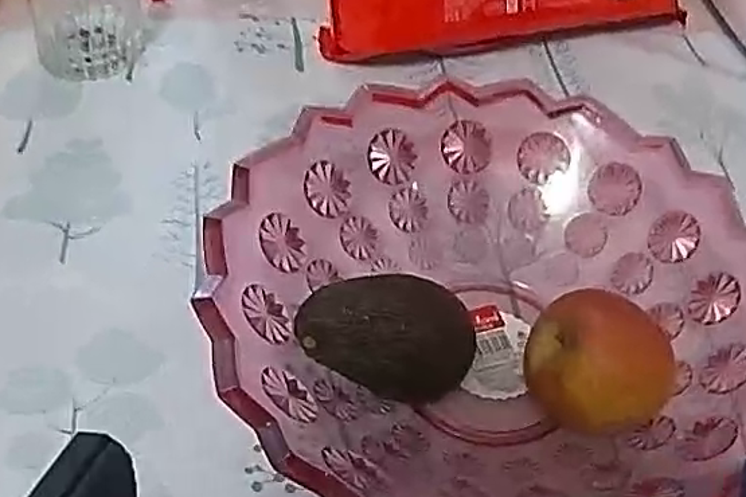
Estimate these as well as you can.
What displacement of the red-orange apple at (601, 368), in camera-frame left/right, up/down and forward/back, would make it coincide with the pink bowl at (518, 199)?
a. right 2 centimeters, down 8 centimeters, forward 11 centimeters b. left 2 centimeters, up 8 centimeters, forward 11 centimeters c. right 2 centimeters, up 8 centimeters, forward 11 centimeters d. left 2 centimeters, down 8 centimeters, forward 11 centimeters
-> b
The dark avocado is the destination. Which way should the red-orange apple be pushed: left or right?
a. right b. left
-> b
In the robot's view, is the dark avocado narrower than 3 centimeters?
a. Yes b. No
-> b
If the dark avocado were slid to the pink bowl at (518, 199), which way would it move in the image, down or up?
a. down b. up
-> b
